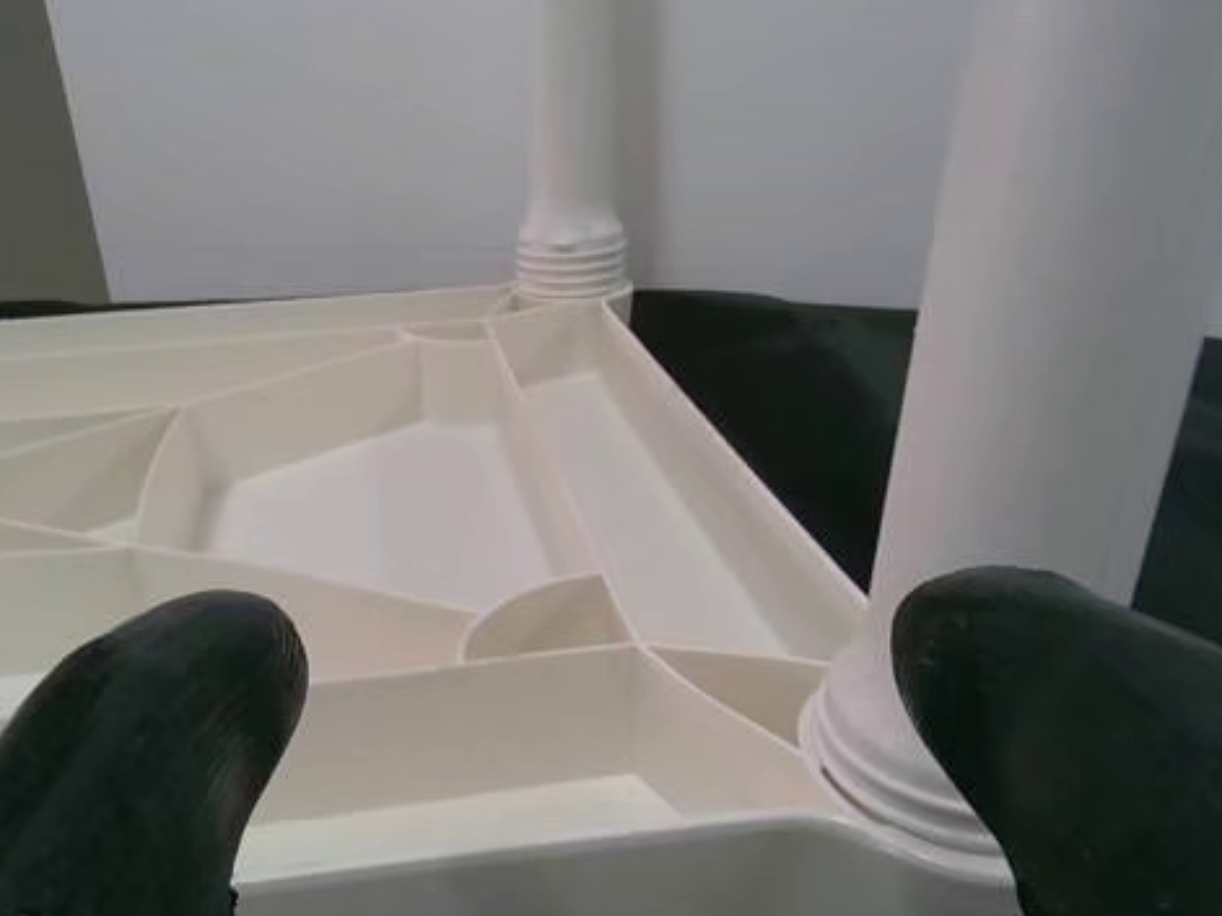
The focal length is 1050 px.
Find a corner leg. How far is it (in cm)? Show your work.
Location: (1049, 297)
Opposite edges: (917, 327), (1185, 402)
Span in the image = √((1185 − 917)² + (402 − 327)²) = 278 px
Actual span ≈ 3.6 cm
Depth = focal length × actual span / span in the image = 1050 × 3.6 / 278 = 13.6 cm
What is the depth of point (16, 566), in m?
0.242
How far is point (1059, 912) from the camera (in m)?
0.078
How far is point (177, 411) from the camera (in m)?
0.346
